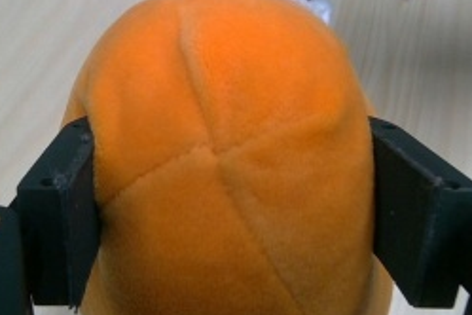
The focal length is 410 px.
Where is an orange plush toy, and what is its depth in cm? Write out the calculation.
Pixel: (217, 95)
Edges: (95, 179), (370, 154)
Span in the image = sqrt((370 - 95)^2 + (179 - 154)^2) = 276 px
Real span ≈ 5.7 cm
Depth = focal length * real span / span in the image = 410 * 5.7 / 276 = 8.5 cm
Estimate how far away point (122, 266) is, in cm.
8.2
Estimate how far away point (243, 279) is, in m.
0.076
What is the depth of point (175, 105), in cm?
8.0
